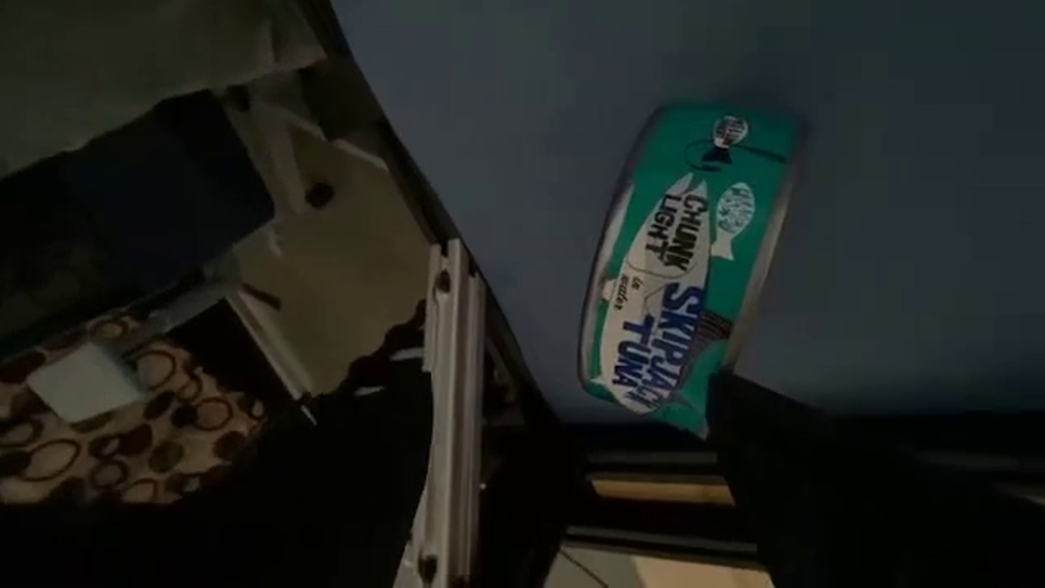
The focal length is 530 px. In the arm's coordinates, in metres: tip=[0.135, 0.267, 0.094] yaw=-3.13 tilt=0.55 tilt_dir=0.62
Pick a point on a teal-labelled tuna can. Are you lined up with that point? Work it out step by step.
Teal-labelled tuna can: pixel (678, 268)
Going straight down, the gripper lands at: (686, 195)
Error right in the image ≈ 0.011 m
Error up in the image ≈ 0.013 m (measured parallel to the ground, though from here the point appears below the landing spot)
Image right, in the arm's axes = (cos(yaw), sin(yaw)) = (cos(-3.13), sin(-3.13)) = (-1.000, -0.012)
Image up, in the arm's axes = (-sin(yaw), cos(yaw)) = (0.012, -1.000)
Move = error right × image right + error up × image up = 0.011 × (-1.000, -0.012) + 0.013 × (0.012, -1.000) = (-0.011, -0.013) m
Target = tip + move = (0.135, 0.267) + (-0.011, -0.013) = (0.124, 0.254) m
Length of the move = √((-0.011)² + (-0.013)²) = 0.017 m
Lined up (within 0.02 m)? 0.017 < 0.02, so yes
